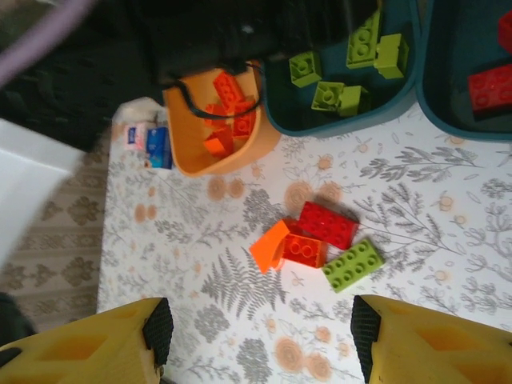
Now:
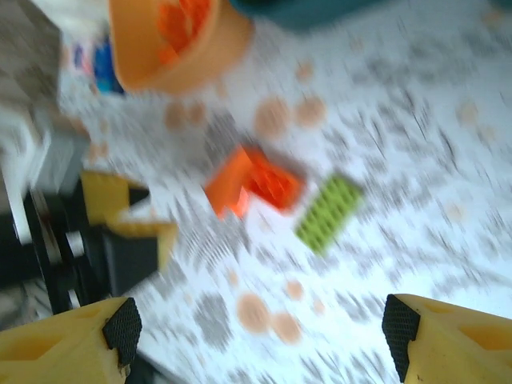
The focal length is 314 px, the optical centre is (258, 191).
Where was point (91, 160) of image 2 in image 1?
[139, 218]
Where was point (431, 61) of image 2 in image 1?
[418, 165]
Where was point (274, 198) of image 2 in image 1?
[304, 259]
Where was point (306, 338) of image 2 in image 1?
[334, 374]
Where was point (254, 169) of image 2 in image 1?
[288, 235]
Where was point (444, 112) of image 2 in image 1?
[429, 202]
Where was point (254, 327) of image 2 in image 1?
[289, 366]
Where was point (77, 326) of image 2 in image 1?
on the gripper
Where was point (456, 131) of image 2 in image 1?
[439, 216]
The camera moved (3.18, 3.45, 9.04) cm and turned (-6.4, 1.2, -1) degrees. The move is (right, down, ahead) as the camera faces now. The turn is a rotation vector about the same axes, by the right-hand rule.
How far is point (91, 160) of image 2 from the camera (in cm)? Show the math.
In image 1: (139, 218)
Lens distortion: small
Corrected for the turn = (139, 218) rotated by (6.4, -1.2, 1) degrees = (132, 181)
Parallax in x = 132 − 91 = 41 px
Pixels from centre = 132 − 258 = -126 px
Depth = (focal length × move right − pixels from centre × move ahead) / parallax = (314 × 3.18 − (-126) × 9.04) / 41 = (998.52 − (-1139.04)) / 41 = 2137.56 / 41 = 52.1 cm
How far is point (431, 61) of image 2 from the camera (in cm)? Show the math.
In image 1: (418, 165)
Lens distortion: small
Corrected for the turn = (418, 165) rotated by (6.4, -1.2, 1) degrees = (413, 132)
Parallax in y = 132 − 61 = 71 px
Pixels from centre = 132 − 191 = -59 px
Depth = (focal length × move down − pixels from centre × move ahead) / parallax = (314 × 3.45 − (-59) × 9.04) / 71 = (1083.3 − (-533.36)) / 71 = 1616.66 / 71 = 22.8 cm
